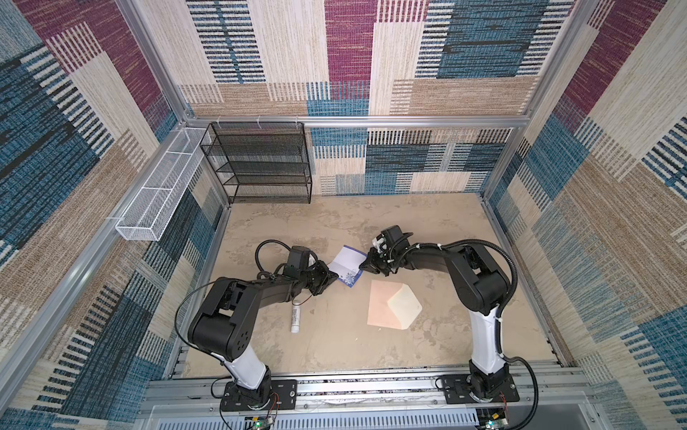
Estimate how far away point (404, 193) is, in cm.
126.8
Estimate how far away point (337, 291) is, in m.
0.95
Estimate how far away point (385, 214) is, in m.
1.16
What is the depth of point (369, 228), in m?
1.12
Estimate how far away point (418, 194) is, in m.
1.27
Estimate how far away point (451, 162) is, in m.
1.14
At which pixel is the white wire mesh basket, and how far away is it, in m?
(177, 166), 0.849 m
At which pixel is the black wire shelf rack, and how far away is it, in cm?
(257, 161), 111.6 cm
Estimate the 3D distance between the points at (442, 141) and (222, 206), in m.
0.99
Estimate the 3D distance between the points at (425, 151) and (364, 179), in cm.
27.6
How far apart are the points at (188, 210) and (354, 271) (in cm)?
63.7
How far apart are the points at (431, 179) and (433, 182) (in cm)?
2.3
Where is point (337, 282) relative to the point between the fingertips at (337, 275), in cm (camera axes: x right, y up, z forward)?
-0.1, -2.1, -1.1
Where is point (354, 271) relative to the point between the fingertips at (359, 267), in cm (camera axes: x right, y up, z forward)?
-2.1, -1.5, -0.6
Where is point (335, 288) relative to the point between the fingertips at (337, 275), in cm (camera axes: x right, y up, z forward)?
-0.7, -4.8, 0.8
